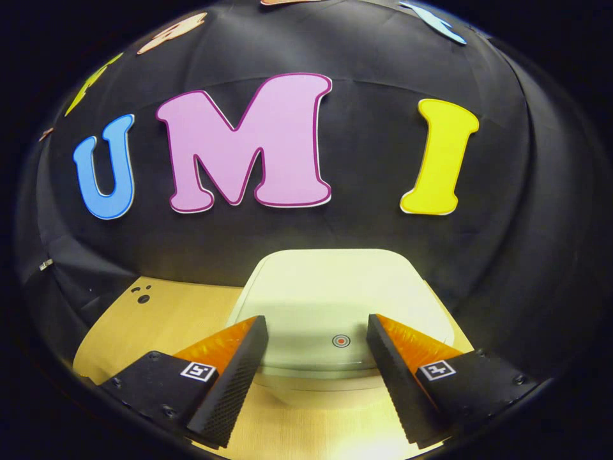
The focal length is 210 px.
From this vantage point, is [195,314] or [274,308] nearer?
[274,308]

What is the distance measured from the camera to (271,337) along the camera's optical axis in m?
0.142

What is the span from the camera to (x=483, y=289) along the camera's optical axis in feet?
1.573

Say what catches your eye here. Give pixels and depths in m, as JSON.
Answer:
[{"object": "pale green flat plastic lid", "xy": [341, 294], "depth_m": 0.196}]

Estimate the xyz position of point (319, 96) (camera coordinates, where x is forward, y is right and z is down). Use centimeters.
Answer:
(28.4, 1.9, -25.9)

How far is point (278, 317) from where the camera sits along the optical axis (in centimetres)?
16.5

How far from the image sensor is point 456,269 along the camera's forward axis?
1.666 feet

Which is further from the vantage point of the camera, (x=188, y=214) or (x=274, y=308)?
(x=188, y=214)

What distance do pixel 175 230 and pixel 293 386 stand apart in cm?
47.4

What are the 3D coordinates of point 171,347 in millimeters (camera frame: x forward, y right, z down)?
(356, -352, 332)

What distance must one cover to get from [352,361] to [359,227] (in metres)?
0.349

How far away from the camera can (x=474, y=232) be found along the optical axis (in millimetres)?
436

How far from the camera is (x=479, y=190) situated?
36.5cm

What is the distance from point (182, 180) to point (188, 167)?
0.037m

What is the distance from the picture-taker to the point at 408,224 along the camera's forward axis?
42.9 cm

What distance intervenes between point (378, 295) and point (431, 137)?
0.349 m

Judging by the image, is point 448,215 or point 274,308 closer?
point 274,308

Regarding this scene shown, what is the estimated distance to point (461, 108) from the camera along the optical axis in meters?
0.257
